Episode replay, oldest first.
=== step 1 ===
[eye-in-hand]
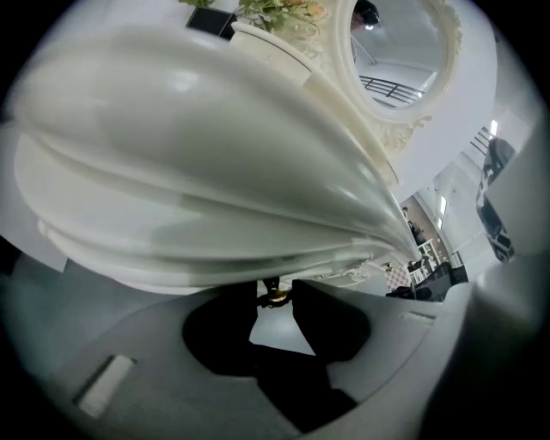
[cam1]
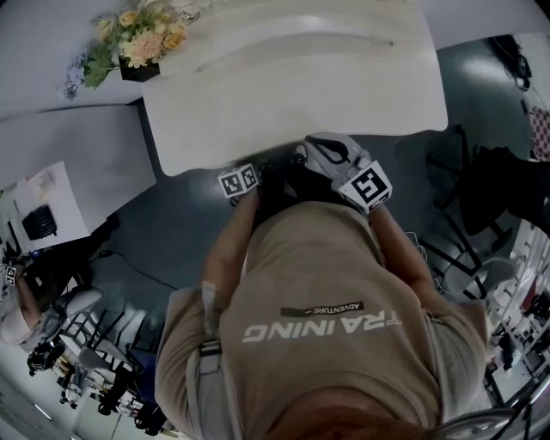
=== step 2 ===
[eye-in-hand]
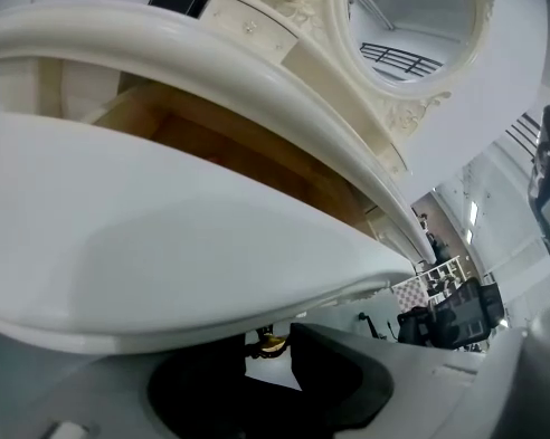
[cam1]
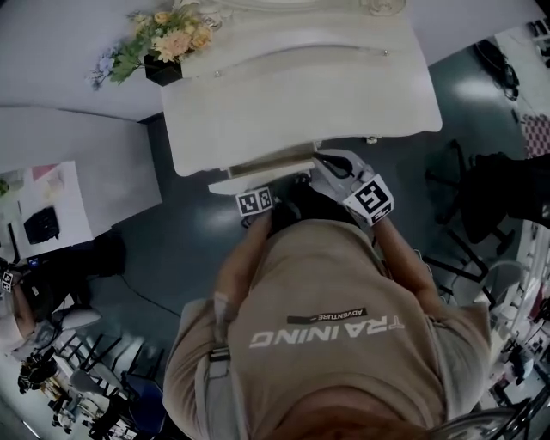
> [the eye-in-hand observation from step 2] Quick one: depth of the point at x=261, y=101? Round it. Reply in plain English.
Around 8 cm.
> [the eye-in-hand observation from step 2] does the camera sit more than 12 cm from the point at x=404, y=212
Yes.
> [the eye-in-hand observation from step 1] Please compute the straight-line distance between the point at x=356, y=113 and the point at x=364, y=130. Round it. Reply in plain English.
Around 7 cm, point to point.
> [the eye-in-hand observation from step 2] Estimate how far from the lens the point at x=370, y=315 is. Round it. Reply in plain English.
That's 134 cm.
